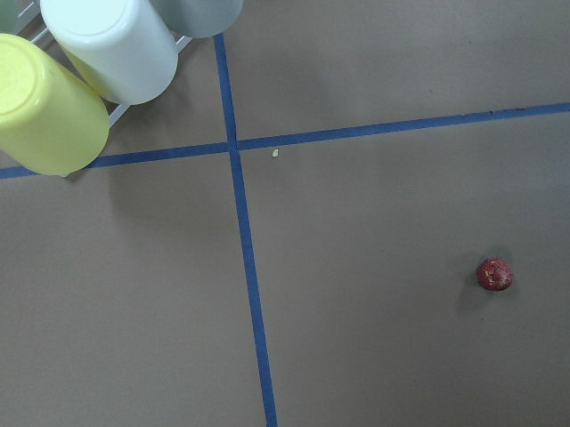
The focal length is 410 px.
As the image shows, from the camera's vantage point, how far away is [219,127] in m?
0.399

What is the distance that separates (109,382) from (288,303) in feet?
0.563

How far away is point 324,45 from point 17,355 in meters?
0.405

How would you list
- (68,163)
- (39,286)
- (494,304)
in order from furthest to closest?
(494,304) → (39,286) → (68,163)

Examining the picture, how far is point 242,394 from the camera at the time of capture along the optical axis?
372 millimetres

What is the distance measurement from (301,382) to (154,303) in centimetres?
15.2

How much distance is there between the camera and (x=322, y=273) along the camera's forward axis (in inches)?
15.38

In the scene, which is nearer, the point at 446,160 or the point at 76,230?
the point at 76,230

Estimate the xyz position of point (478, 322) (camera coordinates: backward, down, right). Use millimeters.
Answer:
(-397, 102, 185)

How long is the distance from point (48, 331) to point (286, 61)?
33.4cm

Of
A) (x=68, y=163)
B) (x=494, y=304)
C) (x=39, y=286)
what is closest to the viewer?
(x=68, y=163)

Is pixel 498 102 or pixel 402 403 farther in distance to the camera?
pixel 498 102

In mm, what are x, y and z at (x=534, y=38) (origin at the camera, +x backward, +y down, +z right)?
(-438, -189, 265)

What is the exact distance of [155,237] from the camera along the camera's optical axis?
1.252 feet

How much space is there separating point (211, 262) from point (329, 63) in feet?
0.752

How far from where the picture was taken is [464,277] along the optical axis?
0.401m

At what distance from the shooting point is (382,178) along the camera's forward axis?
40.6 centimetres

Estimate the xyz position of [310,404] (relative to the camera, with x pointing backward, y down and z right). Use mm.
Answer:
(-376, 171, 23)

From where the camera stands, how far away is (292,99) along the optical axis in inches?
16.07

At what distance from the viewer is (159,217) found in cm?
38.4

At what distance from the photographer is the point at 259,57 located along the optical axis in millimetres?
410

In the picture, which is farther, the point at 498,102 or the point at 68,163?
the point at 498,102

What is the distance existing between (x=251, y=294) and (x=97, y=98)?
20.7 centimetres
